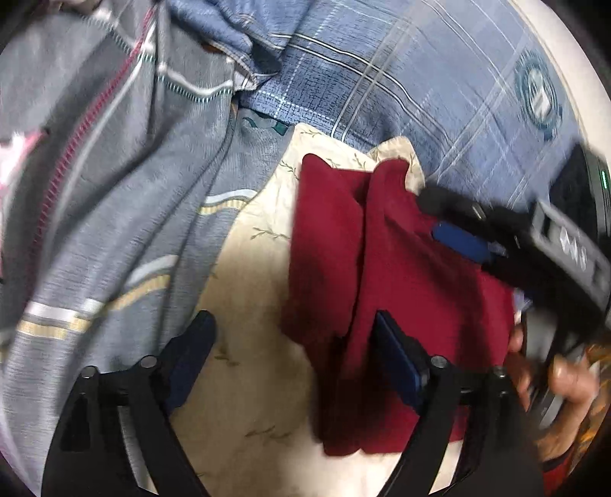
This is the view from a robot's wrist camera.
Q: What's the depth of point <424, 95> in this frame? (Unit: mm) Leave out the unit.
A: 201
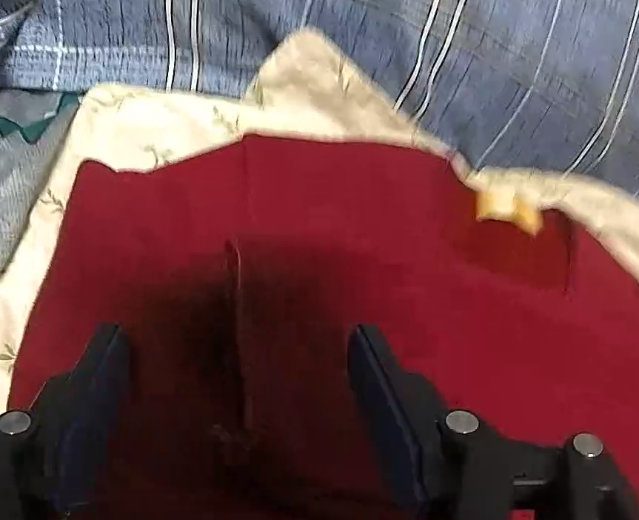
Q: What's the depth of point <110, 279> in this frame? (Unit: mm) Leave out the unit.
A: 137
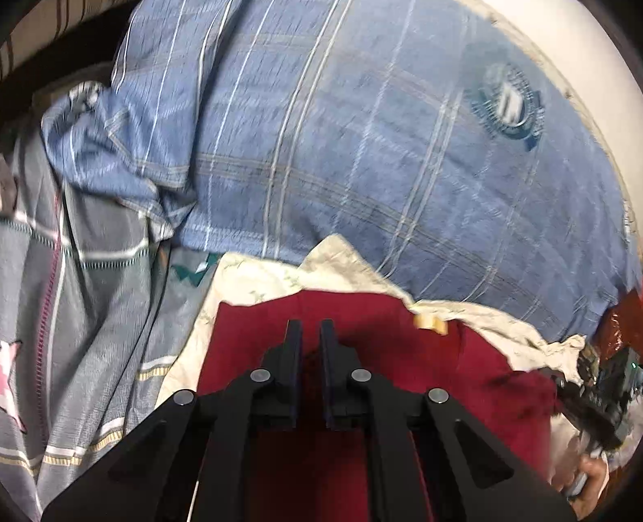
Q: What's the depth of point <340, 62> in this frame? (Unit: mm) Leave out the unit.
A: 200
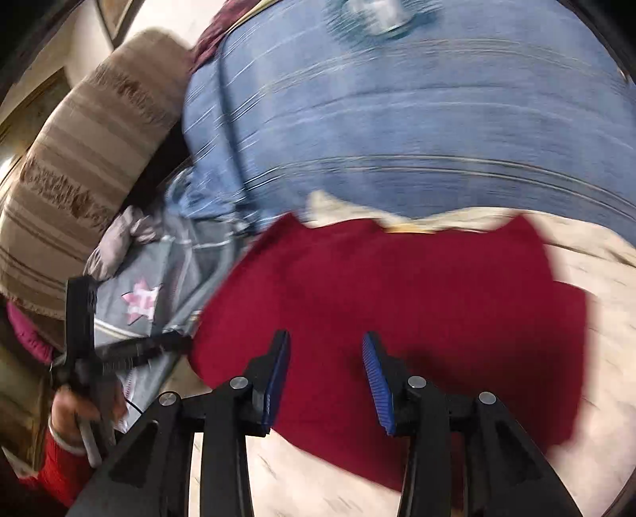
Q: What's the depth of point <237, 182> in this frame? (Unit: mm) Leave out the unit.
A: 433
